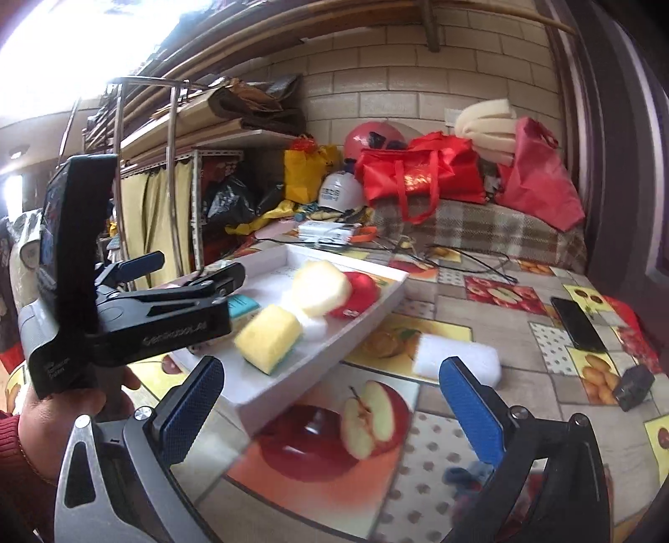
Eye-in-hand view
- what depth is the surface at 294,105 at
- 108.0 cm
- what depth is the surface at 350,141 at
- 87.2 cm
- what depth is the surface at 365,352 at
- 26.4 cm
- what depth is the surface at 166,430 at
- 5.7 cm
